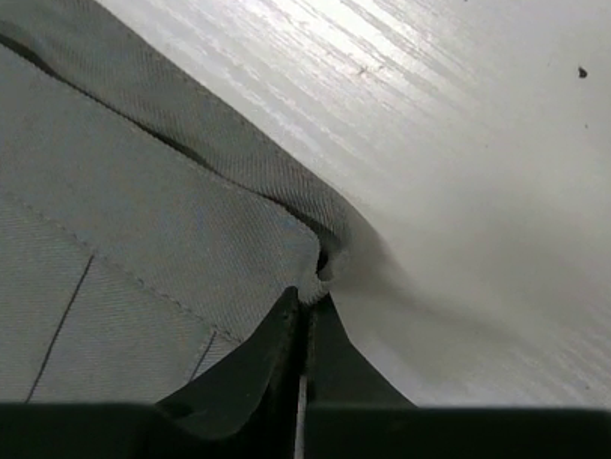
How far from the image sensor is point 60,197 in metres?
0.17

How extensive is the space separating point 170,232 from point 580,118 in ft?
0.35

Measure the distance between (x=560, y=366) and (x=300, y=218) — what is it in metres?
0.07

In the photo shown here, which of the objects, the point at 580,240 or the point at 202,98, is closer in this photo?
the point at 580,240

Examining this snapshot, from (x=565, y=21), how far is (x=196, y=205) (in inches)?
3.88

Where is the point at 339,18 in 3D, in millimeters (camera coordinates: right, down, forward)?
(8, -50, 140)

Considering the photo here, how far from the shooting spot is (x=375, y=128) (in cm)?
14.3

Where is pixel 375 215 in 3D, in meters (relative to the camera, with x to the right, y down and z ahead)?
(0.018, -0.003, 0.148)

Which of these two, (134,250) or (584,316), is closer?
(584,316)

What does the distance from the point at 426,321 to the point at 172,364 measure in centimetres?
7.2

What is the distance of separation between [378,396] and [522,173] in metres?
0.07

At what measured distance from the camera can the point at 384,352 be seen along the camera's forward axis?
0.513ft

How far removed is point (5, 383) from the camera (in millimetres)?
187

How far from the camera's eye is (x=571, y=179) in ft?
0.43

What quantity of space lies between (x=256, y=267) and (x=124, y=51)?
0.219 ft

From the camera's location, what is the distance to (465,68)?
5.23 inches

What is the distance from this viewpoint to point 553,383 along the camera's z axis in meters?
0.14

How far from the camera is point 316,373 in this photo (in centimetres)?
9.1

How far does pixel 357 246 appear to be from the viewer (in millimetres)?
152

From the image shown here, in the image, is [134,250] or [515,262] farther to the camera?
[134,250]

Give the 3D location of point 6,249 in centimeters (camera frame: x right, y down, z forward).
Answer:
(-8.8, 0.6, 17.8)
